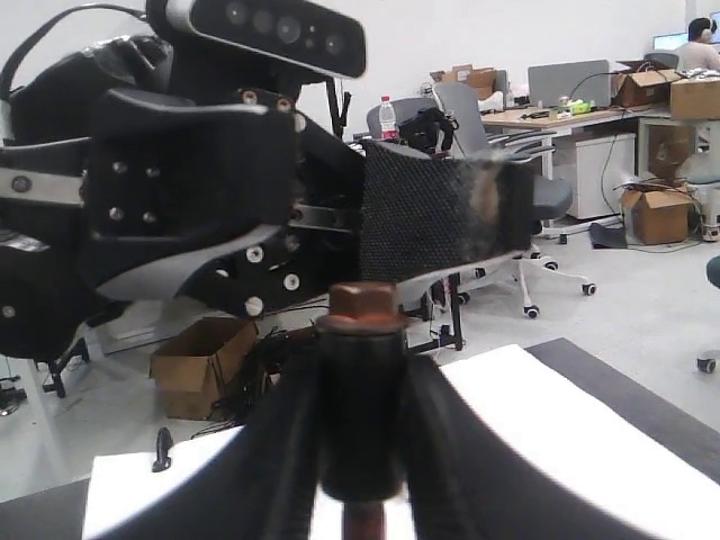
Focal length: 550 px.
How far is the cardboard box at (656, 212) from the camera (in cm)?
317.5
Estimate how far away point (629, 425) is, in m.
0.626
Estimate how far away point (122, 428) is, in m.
2.079
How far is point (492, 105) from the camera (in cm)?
416.0
